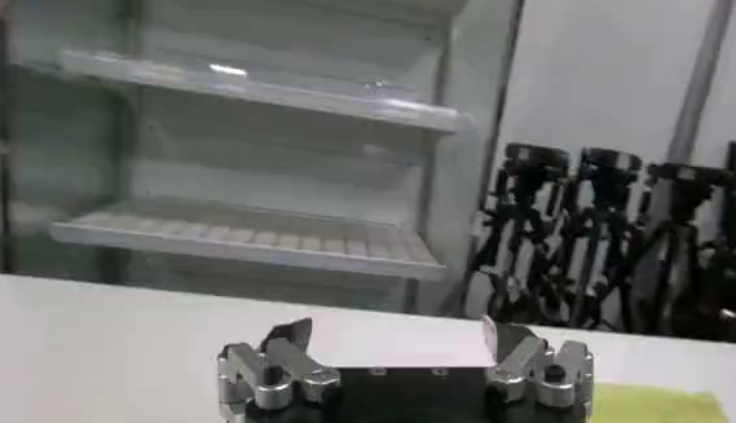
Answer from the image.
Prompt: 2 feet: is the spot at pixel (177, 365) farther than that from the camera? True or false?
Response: False.

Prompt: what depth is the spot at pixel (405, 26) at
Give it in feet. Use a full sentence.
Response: The spot at pixel (405, 26) is at a depth of 4.4 feet.

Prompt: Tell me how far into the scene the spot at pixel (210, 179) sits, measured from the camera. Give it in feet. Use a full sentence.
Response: The distance between the camera and the spot at pixel (210, 179) comes out to 4.3 feet.

